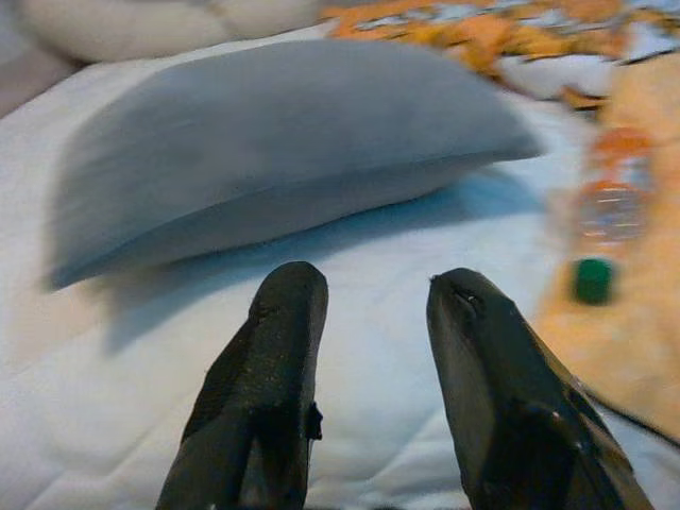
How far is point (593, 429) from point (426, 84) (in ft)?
1.181

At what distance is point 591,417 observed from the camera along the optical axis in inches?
2.46

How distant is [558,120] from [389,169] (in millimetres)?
319

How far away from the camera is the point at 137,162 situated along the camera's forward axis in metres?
0.329

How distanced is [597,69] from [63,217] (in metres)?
0.598

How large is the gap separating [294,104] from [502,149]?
17.9 cm

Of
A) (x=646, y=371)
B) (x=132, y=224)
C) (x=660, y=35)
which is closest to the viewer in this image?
(x=646, y=371)

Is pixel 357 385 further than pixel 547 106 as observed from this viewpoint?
No

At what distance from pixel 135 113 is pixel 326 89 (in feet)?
0.495

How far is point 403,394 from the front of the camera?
0.327 m

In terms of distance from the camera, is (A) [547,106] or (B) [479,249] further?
(A) [547,106]

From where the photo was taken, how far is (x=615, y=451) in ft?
0.198

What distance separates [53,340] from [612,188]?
0.489 m

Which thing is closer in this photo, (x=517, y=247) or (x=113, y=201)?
(x=113, y=201)

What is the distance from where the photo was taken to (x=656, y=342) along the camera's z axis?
29.2cm

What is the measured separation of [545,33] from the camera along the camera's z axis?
24.30 inches

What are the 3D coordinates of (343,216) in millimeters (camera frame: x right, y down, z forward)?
(0, -39, 434)

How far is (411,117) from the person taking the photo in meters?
0.361

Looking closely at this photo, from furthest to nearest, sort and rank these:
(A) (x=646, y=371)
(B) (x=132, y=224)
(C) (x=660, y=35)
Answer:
(C) (x=660, y=35)
(B) (x=132, y=224)
(A) (x=646, y=371)

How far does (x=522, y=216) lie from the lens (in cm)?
42.9

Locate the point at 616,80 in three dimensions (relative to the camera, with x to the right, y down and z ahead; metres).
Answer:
(0.306, -0.197, 0.488)

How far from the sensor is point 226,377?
0.216 feet

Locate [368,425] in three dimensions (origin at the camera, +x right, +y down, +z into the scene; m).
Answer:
(0.018, 0.125, 0.321)
